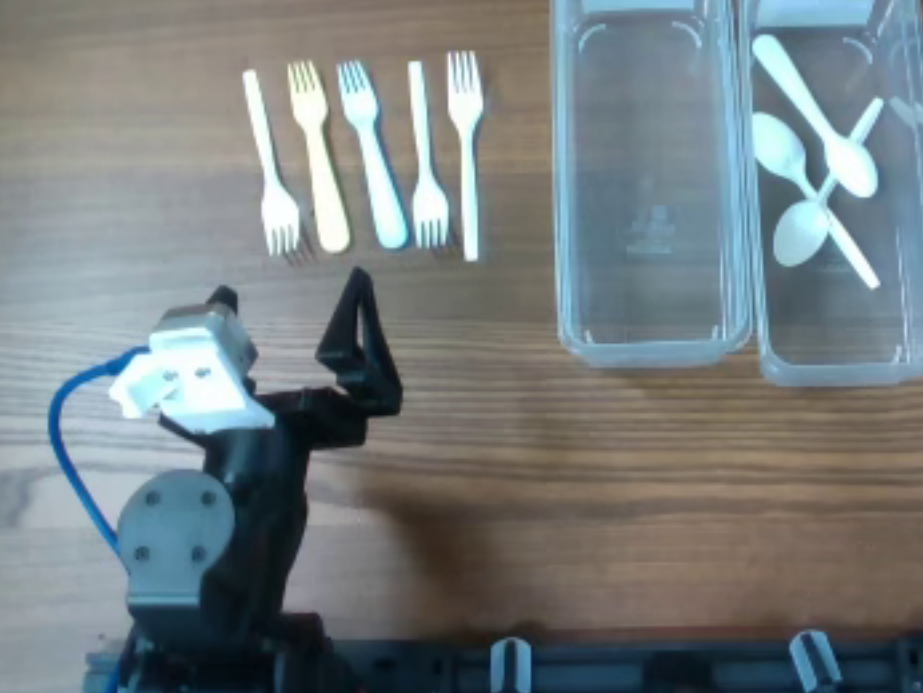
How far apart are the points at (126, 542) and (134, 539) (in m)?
0.004
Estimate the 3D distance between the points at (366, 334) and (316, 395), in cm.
6.7
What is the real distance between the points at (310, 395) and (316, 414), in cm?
1.2
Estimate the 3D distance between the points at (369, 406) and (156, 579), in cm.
17.5
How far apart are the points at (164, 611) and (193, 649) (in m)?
0.081
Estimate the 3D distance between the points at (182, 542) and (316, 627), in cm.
15.7
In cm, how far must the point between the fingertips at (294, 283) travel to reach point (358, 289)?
5.5
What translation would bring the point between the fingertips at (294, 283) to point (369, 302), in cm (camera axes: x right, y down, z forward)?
5.1, 1.0, -2.1
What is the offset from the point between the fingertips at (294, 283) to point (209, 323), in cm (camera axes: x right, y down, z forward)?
-5.0, 2.4, -0.8
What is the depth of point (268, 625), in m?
0.665
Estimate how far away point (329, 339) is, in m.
0.689
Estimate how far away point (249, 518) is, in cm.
60.8
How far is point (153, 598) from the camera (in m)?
0.566
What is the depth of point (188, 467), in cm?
59.7
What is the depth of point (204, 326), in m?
0.744
